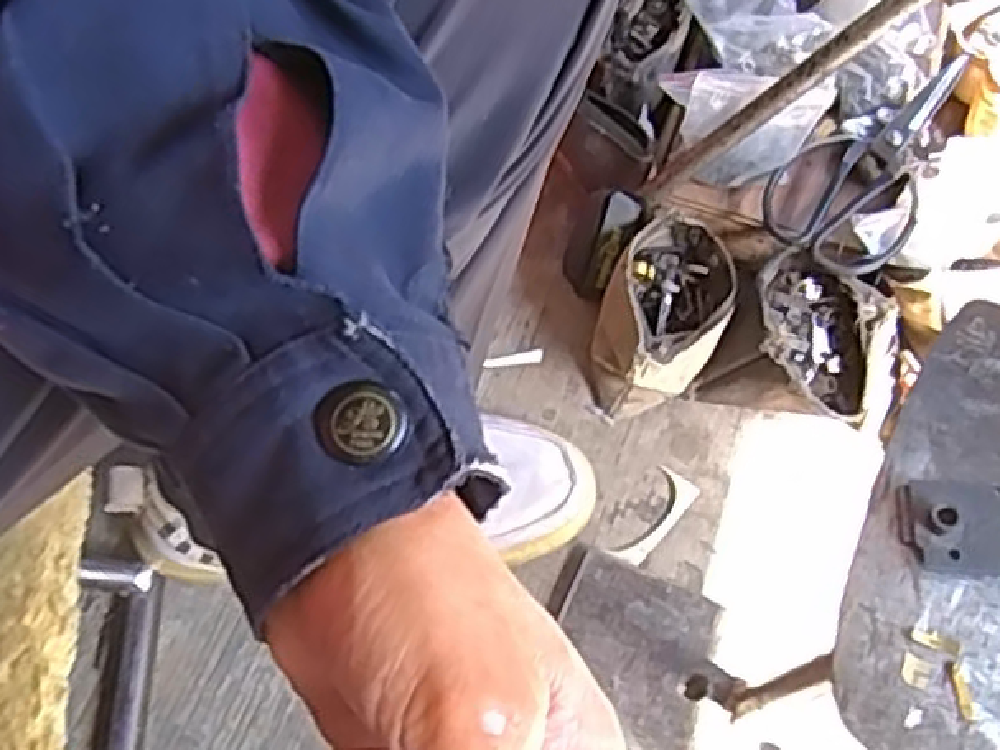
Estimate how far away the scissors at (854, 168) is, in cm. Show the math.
Edge pixels: (946, 59), (874, 273)
Real size across the line of sight ≈ 15.2 cm
Apparent size = √((946 - 874)² + (273 - 59)²) = 226 px
Focal length ≈ 1040 px
Depth = focal length · real size / apparent size = 1040 · 15.2 / 226 = 69.9 cm
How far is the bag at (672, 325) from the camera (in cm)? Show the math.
Edge pixels: (709, 230), (608, 409)
Real size across the line of sight ≈ 13.6 cm
Apparent size = √((709 - 608)² + (409 - 230)²) = 206 px
Depth = focal length · real size / apparent size = 1040 · 13.6 / 206 = 68.7 cm
